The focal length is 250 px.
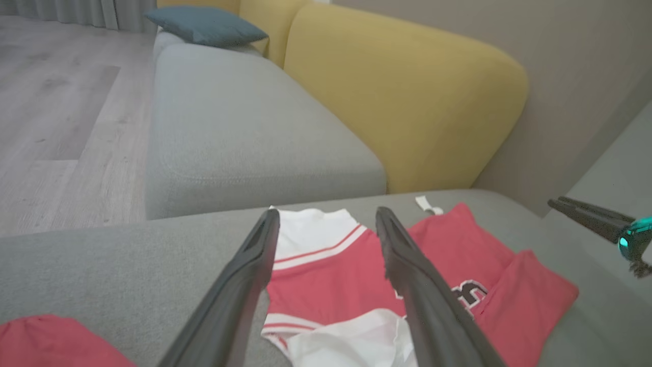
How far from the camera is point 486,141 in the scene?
0.680 m

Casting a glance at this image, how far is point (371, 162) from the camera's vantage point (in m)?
0.687

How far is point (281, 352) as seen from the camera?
0.710 ft

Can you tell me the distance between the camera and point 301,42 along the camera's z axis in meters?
1.205

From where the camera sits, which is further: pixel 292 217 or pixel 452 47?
pixel 452 47

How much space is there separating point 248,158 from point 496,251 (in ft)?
1.587

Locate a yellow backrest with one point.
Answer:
(407, 86)

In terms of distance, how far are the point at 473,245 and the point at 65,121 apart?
1.556 metres

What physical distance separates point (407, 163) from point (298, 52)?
906mm

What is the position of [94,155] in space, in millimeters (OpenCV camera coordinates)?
(-873, -146, 905)

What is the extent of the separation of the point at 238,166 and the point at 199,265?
0.261 m

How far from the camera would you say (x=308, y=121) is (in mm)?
732

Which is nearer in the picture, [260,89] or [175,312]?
[175,312]

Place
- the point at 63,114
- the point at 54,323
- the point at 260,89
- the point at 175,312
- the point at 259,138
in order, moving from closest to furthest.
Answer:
the point at 54,323
the point at 175,312
the point at 259,138
the point at 260,89
the point at 63,114

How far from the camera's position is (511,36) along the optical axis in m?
0.722

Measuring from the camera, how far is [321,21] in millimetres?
1057

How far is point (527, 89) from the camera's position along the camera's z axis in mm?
646

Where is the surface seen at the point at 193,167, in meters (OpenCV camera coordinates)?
(-0.246, -0.050, 0.459)
